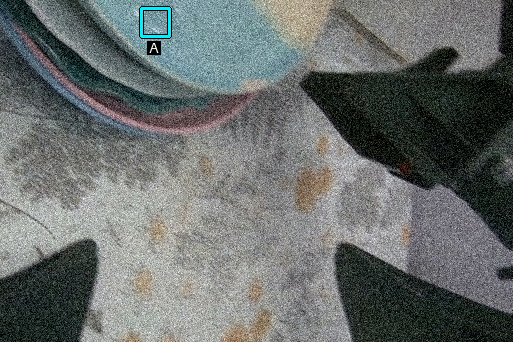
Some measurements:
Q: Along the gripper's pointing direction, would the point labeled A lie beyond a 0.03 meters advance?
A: yes
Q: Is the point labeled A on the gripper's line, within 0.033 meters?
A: no
